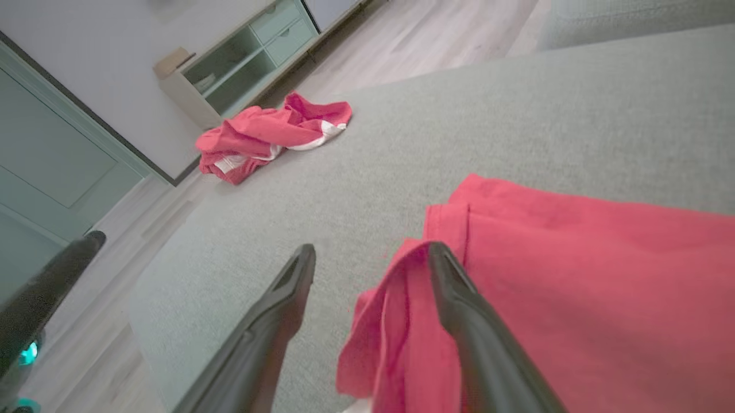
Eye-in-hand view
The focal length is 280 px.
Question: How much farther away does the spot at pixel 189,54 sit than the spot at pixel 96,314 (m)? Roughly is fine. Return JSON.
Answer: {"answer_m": 0.3}

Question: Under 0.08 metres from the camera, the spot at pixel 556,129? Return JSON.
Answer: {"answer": false}

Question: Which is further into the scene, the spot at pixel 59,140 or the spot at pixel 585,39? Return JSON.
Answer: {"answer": "spot at pixel 59,140"}

